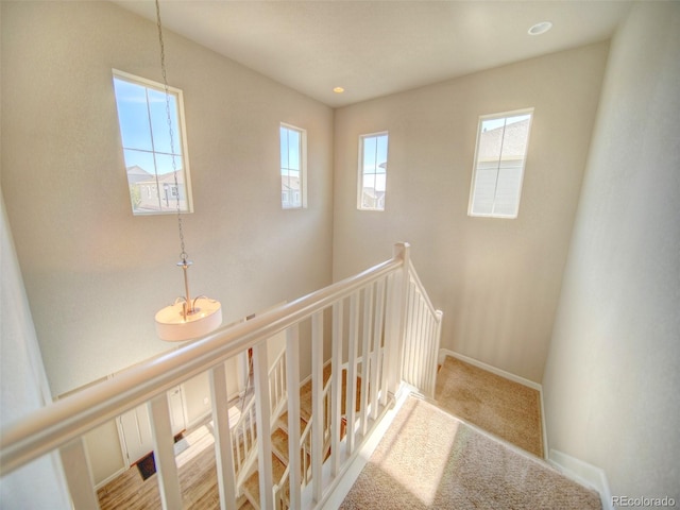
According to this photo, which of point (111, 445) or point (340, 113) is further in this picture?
point (340, 113)

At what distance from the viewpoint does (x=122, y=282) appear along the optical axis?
2.54m

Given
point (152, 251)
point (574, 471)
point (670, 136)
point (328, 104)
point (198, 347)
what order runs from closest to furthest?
point (198, 347) < point (670, 136) < point (574, 471) < point (152, 251) < point (328, 104)

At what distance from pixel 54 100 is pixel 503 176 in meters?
4.41

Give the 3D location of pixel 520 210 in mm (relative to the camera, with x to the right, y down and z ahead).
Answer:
(2144, -525, 3096)

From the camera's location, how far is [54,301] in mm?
2186

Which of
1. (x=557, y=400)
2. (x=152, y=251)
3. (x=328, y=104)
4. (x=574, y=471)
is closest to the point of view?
(x=574, y=471)

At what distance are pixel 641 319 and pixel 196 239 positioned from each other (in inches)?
139

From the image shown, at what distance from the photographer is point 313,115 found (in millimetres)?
4191

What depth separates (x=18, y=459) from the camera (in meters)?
0.37

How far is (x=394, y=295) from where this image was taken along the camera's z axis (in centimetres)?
162

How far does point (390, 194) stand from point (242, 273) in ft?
8.23

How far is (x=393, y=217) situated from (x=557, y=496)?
3.39 meters

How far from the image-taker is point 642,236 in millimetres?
1232

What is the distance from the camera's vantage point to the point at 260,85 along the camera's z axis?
11.1 feet

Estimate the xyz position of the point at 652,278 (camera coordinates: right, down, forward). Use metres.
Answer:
(1.28, 0.10, 1.06)

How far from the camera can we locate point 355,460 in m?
1.38

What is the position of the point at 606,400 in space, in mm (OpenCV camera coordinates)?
(1310, 714, 1279)

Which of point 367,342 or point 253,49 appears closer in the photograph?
point 367,342

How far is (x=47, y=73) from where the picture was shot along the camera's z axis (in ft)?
6.46

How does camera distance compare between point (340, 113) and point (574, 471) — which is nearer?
point (574, 471)

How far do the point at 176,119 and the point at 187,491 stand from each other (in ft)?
13.8

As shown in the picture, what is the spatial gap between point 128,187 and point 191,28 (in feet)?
5.37
